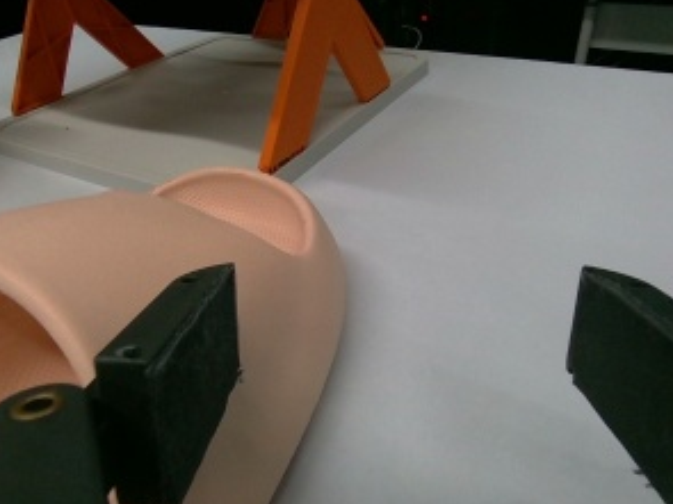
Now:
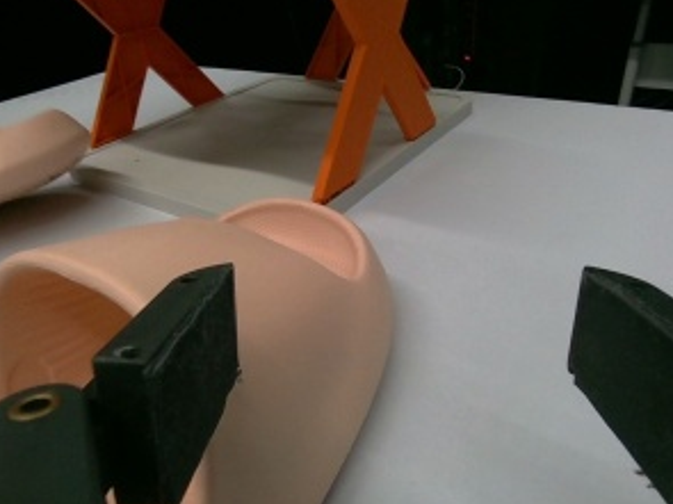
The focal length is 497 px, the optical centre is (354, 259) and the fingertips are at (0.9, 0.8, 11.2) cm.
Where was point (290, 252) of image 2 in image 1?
[231, 227]
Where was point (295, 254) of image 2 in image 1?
[236, 230]
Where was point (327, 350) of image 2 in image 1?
[272, 334]
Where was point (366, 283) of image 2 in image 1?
[314, 258]
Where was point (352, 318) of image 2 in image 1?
[299, 297]
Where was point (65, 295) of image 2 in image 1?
out of view
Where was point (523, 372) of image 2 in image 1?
[487, 347]
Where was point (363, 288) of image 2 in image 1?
[312, 263]
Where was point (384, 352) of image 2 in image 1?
[337, 329]
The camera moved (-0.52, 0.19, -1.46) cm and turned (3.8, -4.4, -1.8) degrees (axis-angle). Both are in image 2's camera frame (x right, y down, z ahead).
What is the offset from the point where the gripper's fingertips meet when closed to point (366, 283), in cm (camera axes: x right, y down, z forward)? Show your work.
In image 1: (314, 258)
Lens distortion: small
Without the rotation = (314, 258) rotated by (-3.8, 4.4, 1.8) degrees = (352, 290)
Disparity in x = 352 - 366 = -14 px
Pixels from centre = 352 - 354 = -2 px
Depth = (focal length × move right - pixels from centre × move ahead) / disparity = (497 × (-0.52) - (-2) × (-1.46)) / (-14) = (-258.44 - 2.92) / (-14) = -261.36 / (-14) = 18.7 cm
Right of the camera = (x - centre x) × depth / focal length = (366 - 354) × 18.7 / 497 = 0.5 cm
Down from the camera = (y - centre y) × depth / focal length = (283 - 259) × 18.7 / 497 = 0.9 cm
From the fingertips = (right, down, depth) - fingertips = (0.5, 0.9, 18.7) - (0.9, 0.8, 11.2) = (-0.4, 0.1, 7.5) cm
Is that point where the fingertips would close? no
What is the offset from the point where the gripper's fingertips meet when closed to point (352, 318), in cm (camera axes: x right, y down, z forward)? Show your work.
In image 1: (299, 297)
Lens distortion: small
Without the rotation = (299, 297) rotated by (-3.8, 4.4, 1.8) degrees = (335, 329)
Disparity in x = 335 - 352 = -17 px
Pixels from centre = 335 - 354 = -19 px
Depth = (focal length × move right - pixels from centre × move ahead) / disparity = (497 × (-0.52) - (-19) × (-1.46)) / (-17) = (-258.44 - 27.74) / (-17) = -286.18 / (-17) = 16.8 cm
Right of the camera = (x - centre x) × depth / focal length = (352 - 354) × 16.8 / 497 = -0.1 cm
Down from the camera = (y - centre y) × depth / focal length = (318 - 259) × 16.8 / 497 = 2.0 cm
From the fingertips = (right, down, depth) - fingertips = (-0.1, 2.0, 16.8) - (0.9, 0.8, 11.2) = (-1.0, 1.2, 5.6) cm
Is that point where the fingertips would close? no
